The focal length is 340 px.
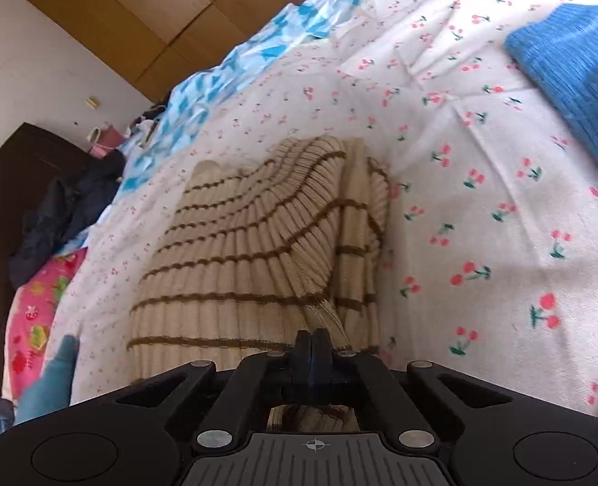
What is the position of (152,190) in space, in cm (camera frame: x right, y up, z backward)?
(-29.5, 10.7, -64.6)

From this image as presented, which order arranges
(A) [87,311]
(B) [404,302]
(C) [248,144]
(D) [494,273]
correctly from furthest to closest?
1. (A) [87,311]
2. (C) [248,144]
3. (B) [404,302]
4. (D) [494,273]

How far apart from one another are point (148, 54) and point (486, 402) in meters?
2.554

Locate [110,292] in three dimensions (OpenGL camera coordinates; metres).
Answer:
(-0.309, -0.078, -0.500)

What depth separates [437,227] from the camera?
16.7 cm

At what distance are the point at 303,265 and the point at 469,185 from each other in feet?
0.315

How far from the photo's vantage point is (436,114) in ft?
0.612

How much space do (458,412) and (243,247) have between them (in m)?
0.163

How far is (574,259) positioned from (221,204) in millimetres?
245

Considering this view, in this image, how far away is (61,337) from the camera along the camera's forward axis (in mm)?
611

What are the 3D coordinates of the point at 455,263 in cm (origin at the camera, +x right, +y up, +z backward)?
(7.2, -0.9, -14.7)

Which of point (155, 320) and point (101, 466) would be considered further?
point (155, 320)

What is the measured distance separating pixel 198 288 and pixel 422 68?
249mm

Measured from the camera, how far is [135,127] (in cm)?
166.8

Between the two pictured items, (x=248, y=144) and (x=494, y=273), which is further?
(x=248, y=144)

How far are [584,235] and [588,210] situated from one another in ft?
0.041

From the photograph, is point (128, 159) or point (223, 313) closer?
point (223, 313)

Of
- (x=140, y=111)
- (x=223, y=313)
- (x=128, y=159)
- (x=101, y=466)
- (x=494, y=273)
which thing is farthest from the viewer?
(x=140, y=111)

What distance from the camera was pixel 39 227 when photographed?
2.570 ft

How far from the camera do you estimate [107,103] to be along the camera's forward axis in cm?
186.0

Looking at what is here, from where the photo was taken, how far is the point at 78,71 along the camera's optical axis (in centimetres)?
171.1

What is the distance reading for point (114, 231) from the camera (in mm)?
685

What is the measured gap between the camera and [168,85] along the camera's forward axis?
84.56 inches
